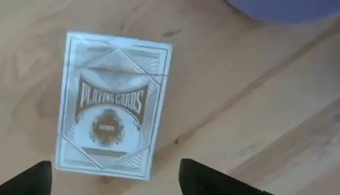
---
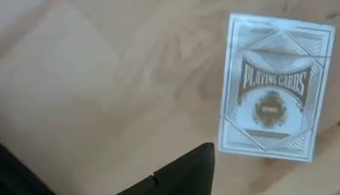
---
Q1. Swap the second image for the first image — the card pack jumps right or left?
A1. Left.

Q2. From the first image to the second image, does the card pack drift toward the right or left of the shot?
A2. Right.

